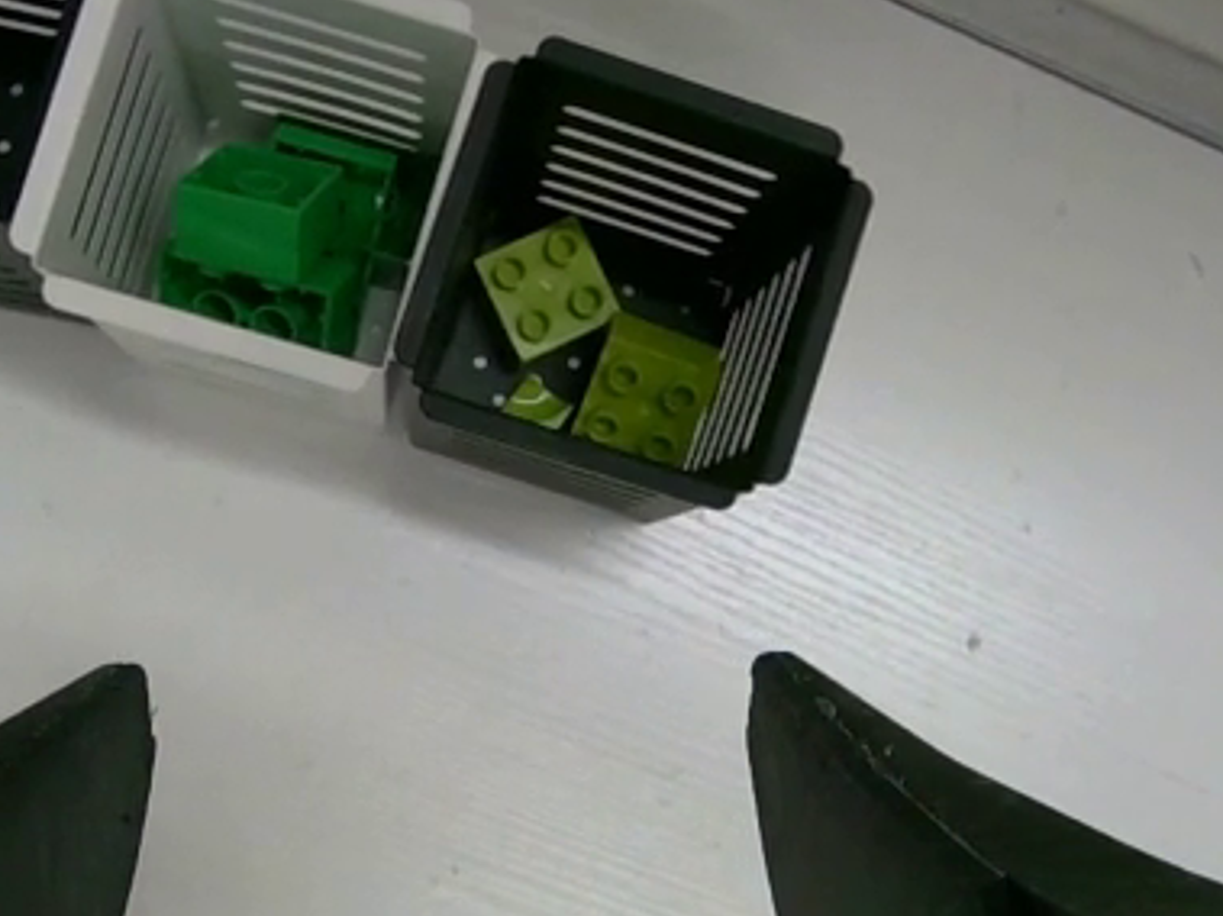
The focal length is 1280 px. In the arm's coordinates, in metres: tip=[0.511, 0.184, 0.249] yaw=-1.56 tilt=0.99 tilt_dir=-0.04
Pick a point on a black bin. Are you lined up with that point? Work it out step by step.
Black bin: at (721, 211)
Going straight down, the gripper lands at: (418, 673)
Offset right in the image: about 0.074 m
Offset up in the image: about 0.114 m
Image right, in the arm's axes = (cos(yaw), sin(yaw)) = (cos(-1.56), sin(-1.56)) = (0.011, -1.000)
Image up, in the arm's axes = (-sin(yaw), cos(yaw)) = (1.000, 0.011)
Move = offset right * image right + offset up * image up = 0.074 * (0.011, -1.000) + 0.114 * (1.000, 0.011) = (0.115, -0.073) m
Goal = tip + move = (0.511, 0.184) + (0.115, -0.073) = (0.626, 0.111) m
Distance to move = sqrt(0.115^2 + (-0.073)^2) = 0.136 m
Lined up (within 0.02 m)? 0.136 >= 0.02, so no
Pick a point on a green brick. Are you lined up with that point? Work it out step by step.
Green brick: at (546, 285)
Going straight down, the gripper lands at: (418, 673)
Offset right in the image: about 0.035 m
Offset up in the image: about 0.106 m
Image right, in the arm's axes = (cos(yaw), sin(yaw)) = (cos(-1.56), sin(-1.56)) = (0.011, -1.000)
Image up, in the arm's axes = (-sin(yaw), cos(yaw)) = (1.000, 0.011)
Move = offset right * image right + offset up * image up = 0.035 * (0.011, -1.000) + 0.106 * (1.000, 0.011) = (0.106, -0.034) m
Goal = tip + move = (0.511, 0.184) + (0.106, -0.034) = (0.617, 0.150) m
Distance to move = sqrt(0.106^2 + (-0.034)^2) = 0.111 m
Lined up (within 0.02 m)? 0.111 >= 0.02, so no
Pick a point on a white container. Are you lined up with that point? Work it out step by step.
White container: at (211, 33)
Going straight down, the gripper lands at: (418, 673)
Offset right in the image: about -0.050 m
Offset up in the image: about 0.154 m
Image right, in the arm's axes = (cos(yaw), sin(yaw)) = (cos(-1.56), sin(-1.56)) = (0.011, -1.000)
Image up, in the arm's axes = (-sin(yaw), cos(yaw)) = (1.000, 0.011)
Move = offset right * image right + offset up * image up = -0.050 * (0.011, -1.000) + 0.154 * (1.000, 0.011) = (0.153, 0.052) m
Goal = tip + move = (0.511, 0.184) + (0.153, 0.052) = (0.664, 0.236) m
Distance to move = sqrt(0.153^2 + 0.052^2) = 0.162 m
Lined up (within 0.02 m)? 0.162 >= 0.02, so no
